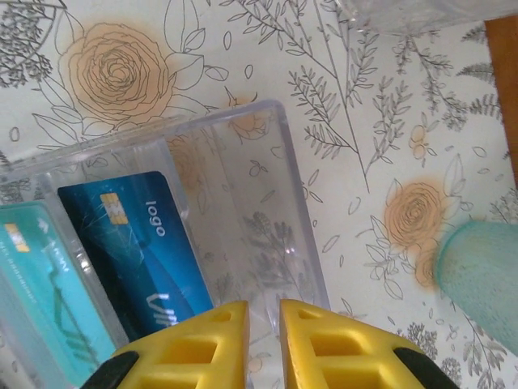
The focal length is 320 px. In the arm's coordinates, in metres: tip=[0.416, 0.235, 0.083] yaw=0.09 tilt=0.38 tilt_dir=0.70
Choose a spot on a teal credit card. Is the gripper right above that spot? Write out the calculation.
Teal credit card: pixel (36, 263)
Where the gripper would land: (219, 238)
Gap right in the image ≈ -0.068 m
Gap up in the image ≈ 0.011 m (measured in the arm's xy plane; from this camera angle, the point appears below the landing spot)
Image right, in the arm's axes = (cos(yaw), sin(yaw)) = (cos(0.09), sin(0.09)) = (0.996, 0.090)
Image up, in the arm's axes = (-sin(yaw), cos(yaw)) = (-0.090, 0.996)
Move = gap right · image right + gap up · image up = -0.068 · (0.996, 0.090) + 0.011 · (-0.090, 0.996) = (-0.069, 0.005) m
New position = tip + move = (0.416, 0.235) + (-0.069, 0.005) = (0.347, 0.240) m
Distance to move = √((-0.069)² + 0.005²) = 0.069 m
Lined up (within 0.02 m)? 0.069 ≥ 0.02, so no
